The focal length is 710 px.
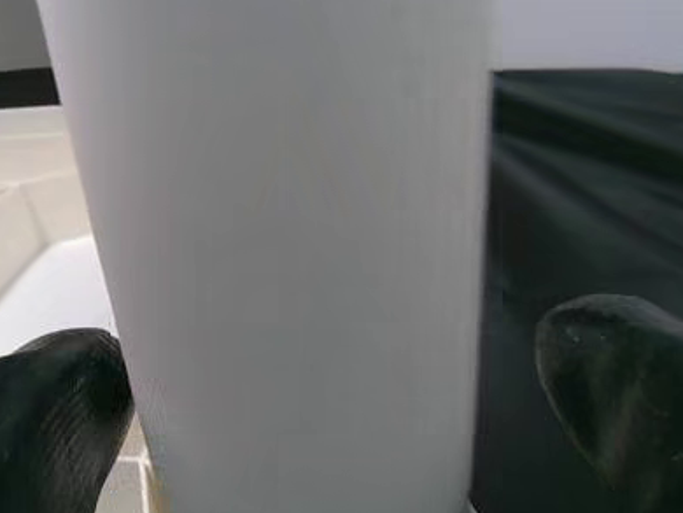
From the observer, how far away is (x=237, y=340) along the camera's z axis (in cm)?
6.1

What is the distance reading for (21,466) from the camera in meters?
0.064

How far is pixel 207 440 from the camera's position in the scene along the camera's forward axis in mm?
66

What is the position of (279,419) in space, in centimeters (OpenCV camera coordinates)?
(-0.6, 1.5, 6.4)

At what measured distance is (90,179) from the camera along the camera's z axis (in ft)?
0.205

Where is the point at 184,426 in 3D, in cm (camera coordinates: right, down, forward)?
(-1.5, 1.6, 6.6)

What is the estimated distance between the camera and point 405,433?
6.6 centimetres

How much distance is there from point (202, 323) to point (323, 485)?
0.78 inches

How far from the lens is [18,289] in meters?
0.282

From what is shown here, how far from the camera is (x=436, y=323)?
0.064 meters

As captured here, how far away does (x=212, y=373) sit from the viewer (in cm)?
6.3

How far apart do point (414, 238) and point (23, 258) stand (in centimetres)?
28.3

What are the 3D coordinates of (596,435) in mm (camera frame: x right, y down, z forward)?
(31, 22, 89)

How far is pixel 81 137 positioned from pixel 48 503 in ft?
0.120

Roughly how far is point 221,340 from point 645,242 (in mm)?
321

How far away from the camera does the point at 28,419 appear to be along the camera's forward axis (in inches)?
2.68

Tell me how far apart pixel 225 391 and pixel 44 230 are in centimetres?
28.4
